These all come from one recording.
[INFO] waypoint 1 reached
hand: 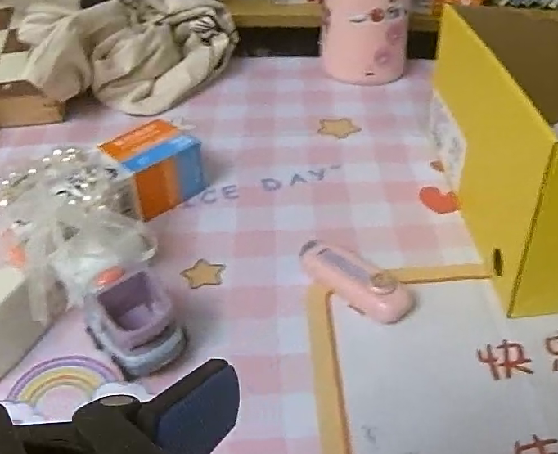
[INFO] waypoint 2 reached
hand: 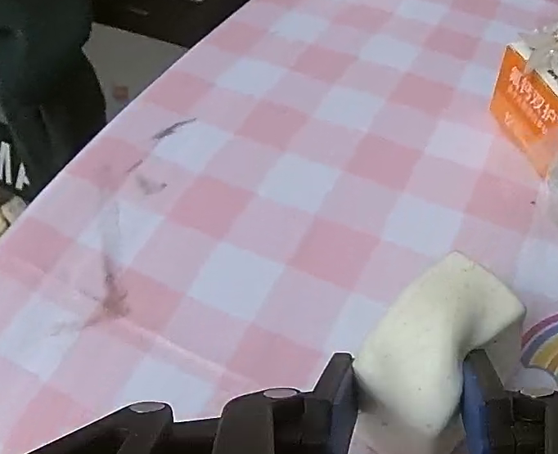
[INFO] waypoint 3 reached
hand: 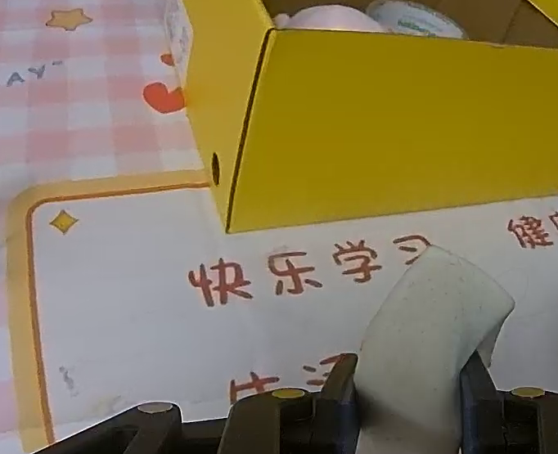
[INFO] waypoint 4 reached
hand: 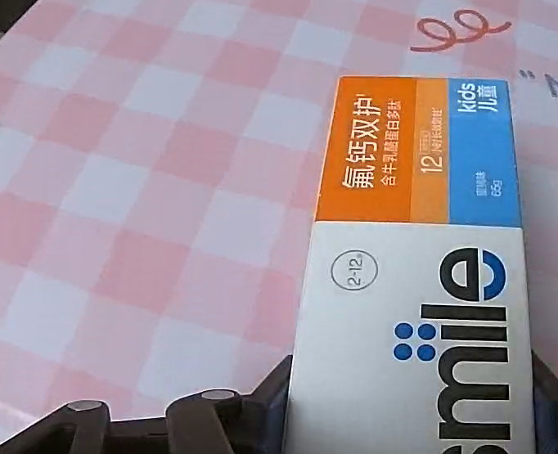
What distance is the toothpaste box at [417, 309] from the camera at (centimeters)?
13.1 centimeters
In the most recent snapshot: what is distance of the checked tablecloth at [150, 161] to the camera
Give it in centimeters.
23.1 centimeters
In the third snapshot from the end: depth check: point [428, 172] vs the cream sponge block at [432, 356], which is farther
Point [428, 172]
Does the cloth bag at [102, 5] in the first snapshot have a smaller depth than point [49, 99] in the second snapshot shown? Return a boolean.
False
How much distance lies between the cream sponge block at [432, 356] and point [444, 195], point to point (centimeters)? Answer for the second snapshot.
12.5 centimeters
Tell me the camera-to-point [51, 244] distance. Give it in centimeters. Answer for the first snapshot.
35.2 centimeters
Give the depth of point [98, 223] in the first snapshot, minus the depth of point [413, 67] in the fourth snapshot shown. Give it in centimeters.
8.1 centimeters
